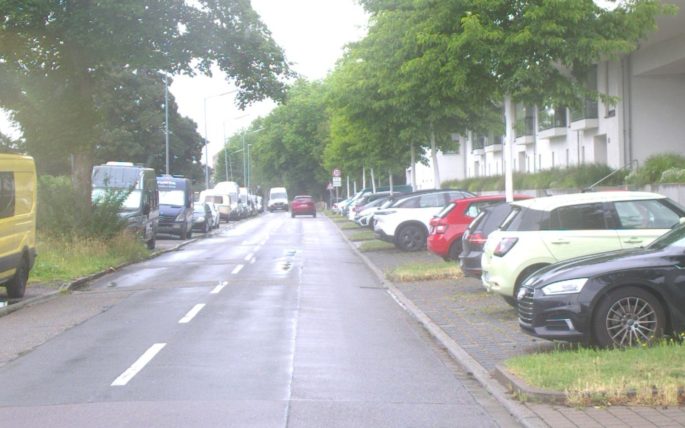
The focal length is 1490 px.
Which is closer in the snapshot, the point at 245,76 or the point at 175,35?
the point at 175,35

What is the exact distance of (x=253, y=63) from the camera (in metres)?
38.0

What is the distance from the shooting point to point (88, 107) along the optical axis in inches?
1479

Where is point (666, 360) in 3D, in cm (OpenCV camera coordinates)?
(264, 119, 1214)

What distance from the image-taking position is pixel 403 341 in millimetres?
16812

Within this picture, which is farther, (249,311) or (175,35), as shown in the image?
(175,35)

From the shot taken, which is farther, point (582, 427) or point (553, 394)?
point (553, 394)

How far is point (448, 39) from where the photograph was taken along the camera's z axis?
92.1 ft

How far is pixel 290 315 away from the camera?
19852 mm

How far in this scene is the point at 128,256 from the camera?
37.6 m

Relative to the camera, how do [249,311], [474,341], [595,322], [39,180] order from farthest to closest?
1. [39,180]
2. [249,311]
3. [474,341]
4. [595,322]

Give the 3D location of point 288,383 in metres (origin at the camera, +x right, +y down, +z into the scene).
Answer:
(-0.44, 1.40, 12.30)

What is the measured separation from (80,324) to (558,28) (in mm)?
12067

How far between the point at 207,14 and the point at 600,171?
19486mm

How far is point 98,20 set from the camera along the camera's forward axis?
35.9 metres

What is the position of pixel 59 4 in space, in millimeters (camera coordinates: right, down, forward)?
(-6688, -4920, 35087)

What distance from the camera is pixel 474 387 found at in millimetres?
12872

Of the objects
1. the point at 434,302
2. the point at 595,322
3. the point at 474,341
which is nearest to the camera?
the point at 595,322

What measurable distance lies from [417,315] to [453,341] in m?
3.99

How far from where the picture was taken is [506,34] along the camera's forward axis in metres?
28.3

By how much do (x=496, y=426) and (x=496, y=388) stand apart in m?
1.95

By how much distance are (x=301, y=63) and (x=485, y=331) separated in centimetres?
2124

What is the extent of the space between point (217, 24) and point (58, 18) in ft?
19.0
